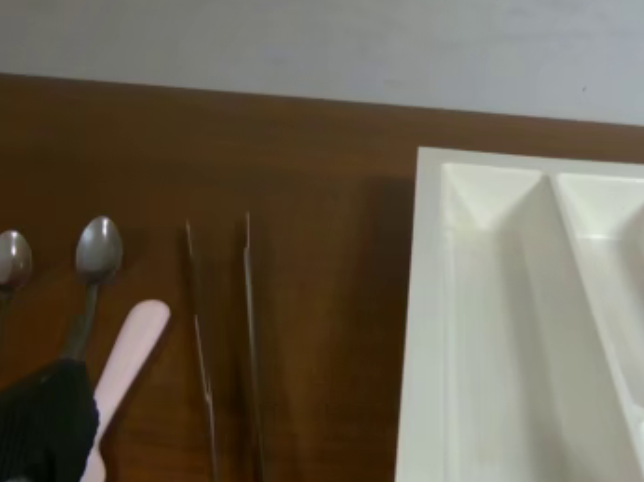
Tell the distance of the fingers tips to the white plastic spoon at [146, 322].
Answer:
27.7 cm.
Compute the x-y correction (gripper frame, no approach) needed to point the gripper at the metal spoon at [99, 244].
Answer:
Left 17.7 cm, down 13.1 cm.
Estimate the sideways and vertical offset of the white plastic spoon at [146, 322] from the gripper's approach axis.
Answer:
Left 13.3 cm, down 14.8 cm.
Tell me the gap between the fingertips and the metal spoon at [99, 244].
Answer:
32.9 cm.
